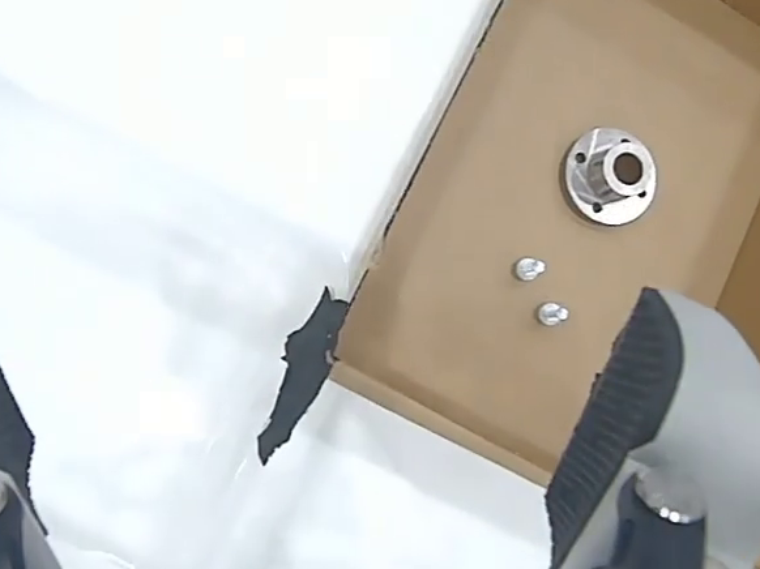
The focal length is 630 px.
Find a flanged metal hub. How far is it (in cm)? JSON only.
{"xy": [610, 176], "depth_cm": 34.8}
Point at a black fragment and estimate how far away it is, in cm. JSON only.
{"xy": [297, 388], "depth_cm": 25.0}
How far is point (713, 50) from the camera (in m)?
0.38
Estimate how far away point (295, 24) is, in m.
0.36
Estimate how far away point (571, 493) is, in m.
0.10
